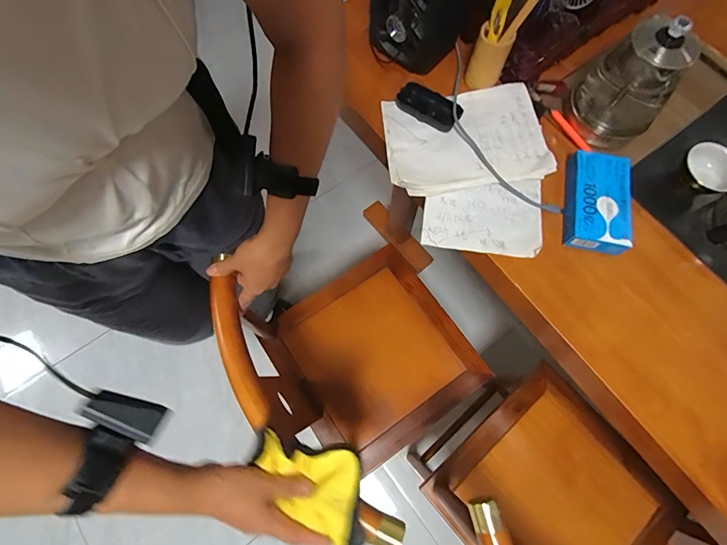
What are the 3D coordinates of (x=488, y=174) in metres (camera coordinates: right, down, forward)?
(0.205, -0.160, 0.621)

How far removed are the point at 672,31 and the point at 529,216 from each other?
0.30 meters

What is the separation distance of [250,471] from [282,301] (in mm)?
856

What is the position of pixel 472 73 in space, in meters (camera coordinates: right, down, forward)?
(0.191, -0.348, 0.666)

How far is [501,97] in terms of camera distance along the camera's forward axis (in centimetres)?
66.0

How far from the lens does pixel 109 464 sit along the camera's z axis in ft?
1.09

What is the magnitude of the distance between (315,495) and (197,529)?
0.99 m

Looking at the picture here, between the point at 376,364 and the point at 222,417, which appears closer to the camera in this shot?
the point at 376,364

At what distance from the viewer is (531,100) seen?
65.8cm

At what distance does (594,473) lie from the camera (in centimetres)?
77.6

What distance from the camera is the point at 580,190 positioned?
1.936ft

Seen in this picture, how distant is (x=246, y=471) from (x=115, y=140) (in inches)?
13.02

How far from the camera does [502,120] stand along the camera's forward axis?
0.65 meters

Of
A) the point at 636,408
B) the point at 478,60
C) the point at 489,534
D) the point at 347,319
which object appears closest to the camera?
the point at 489,534

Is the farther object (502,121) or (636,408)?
(502,121)

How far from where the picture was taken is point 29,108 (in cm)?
22.9

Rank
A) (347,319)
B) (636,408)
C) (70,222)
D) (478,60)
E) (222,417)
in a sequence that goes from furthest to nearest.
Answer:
(222,417) > (347,319) > (478,60) > (636,408) > (70,222)

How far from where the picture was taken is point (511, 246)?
0.59 meters

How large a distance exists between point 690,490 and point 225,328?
656mm

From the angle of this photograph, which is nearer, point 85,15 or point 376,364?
point 85,15

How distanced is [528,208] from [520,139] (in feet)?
0.40

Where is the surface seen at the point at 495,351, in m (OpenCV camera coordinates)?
(0.464, 0.276, 1.337)

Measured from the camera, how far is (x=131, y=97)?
0.899 feet
